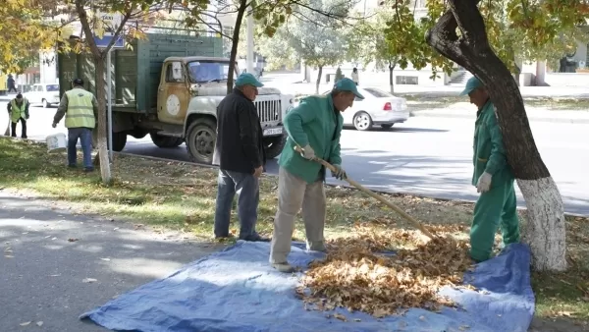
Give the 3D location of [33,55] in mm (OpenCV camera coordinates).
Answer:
(-7717, -3270, 20609)

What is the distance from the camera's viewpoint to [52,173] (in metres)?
12.2

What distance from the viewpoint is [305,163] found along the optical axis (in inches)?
240

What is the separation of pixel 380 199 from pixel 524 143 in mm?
1394

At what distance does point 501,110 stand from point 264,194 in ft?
15.6

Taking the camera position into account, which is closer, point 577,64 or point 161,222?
point 161,222

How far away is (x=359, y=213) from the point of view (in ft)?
29.1

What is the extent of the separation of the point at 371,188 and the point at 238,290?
6071 mm

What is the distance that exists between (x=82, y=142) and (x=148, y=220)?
4517mm

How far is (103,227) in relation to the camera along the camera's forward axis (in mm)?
8203

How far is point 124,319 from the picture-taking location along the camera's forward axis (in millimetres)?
5020

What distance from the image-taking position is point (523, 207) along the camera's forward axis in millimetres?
9586

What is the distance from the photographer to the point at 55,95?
3528cm

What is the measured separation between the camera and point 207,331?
479cm

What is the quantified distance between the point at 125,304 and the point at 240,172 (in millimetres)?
2182

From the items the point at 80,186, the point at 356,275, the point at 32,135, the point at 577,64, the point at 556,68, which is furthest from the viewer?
the point at 577,64

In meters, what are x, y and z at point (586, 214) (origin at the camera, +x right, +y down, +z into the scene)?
(3.92, 0.65, 9.35)

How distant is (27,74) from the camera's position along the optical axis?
5434 centimetres

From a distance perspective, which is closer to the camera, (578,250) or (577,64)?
(578,250)

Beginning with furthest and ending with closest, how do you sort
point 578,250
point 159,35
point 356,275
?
point 159,35 → point 578,250 → point 356,275

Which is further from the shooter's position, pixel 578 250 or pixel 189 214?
pixel 189 214

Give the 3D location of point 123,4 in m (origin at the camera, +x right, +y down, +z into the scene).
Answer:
(-2.23, -2.10, 9.06)

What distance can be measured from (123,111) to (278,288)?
11318 mm
